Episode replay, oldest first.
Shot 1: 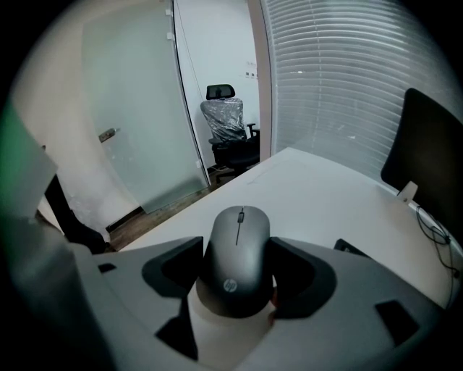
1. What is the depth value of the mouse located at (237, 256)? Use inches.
3.0 in.
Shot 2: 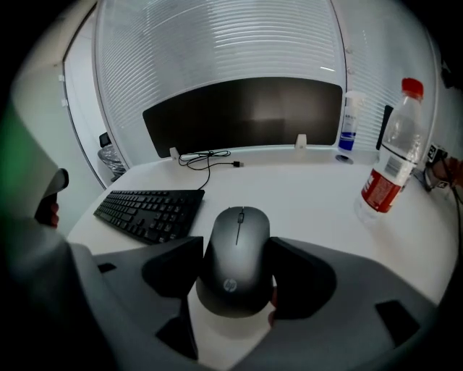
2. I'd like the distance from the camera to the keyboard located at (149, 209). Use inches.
7.6 in.
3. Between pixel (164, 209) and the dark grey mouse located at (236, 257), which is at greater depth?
Pixel (164, 209).
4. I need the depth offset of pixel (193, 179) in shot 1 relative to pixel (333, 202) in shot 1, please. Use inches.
45.1 in.
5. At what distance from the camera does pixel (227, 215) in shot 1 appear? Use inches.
4.3 in.
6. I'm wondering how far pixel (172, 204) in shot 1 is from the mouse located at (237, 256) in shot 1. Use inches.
56.8 in.
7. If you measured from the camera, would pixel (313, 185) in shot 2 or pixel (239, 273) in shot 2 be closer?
Pixel (239, 273) in shot 2.
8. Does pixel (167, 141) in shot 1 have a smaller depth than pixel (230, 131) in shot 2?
No.
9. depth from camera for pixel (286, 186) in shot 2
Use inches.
9.1 in.
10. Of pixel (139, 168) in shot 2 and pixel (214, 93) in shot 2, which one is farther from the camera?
Pixel (139, 168) in shot 2.
